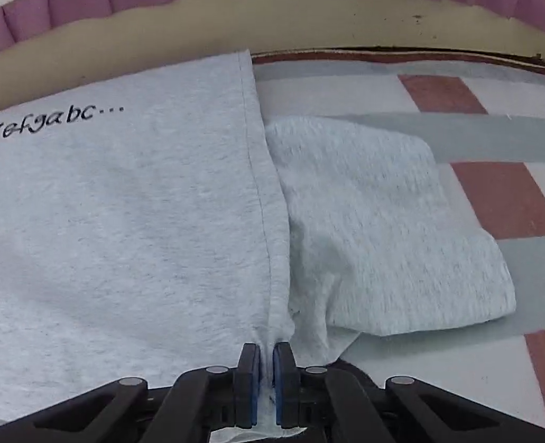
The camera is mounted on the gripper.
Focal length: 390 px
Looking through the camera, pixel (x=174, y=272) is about 19.4 cm away.
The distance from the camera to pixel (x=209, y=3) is 34.0 cm.
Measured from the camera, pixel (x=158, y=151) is 27.5 cm away.
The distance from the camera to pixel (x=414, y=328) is 17.8 cm.
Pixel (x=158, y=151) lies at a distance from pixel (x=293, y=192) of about 10.8 cm.
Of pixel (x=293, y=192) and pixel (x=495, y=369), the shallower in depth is pixel (x=495, y=369).
